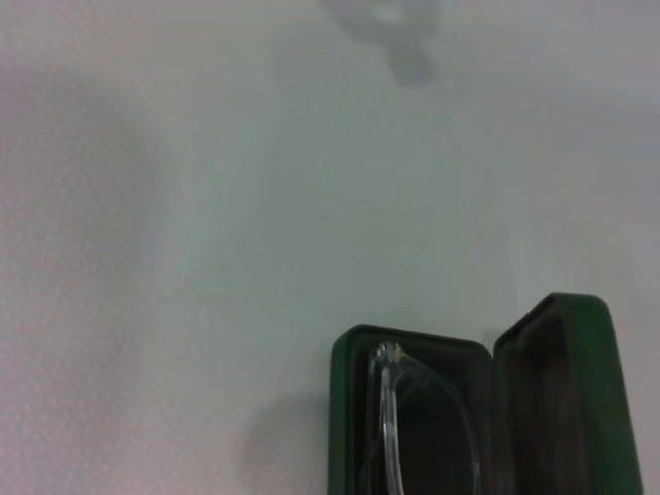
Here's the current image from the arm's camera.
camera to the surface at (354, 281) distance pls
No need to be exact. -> 26 centimeters
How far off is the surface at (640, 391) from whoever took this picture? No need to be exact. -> 30 centimeters
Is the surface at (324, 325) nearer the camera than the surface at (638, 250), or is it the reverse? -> the surface at (324, 325)
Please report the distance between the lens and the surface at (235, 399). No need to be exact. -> 23 centimeters
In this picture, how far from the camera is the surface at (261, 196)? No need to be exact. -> 26 centimeters
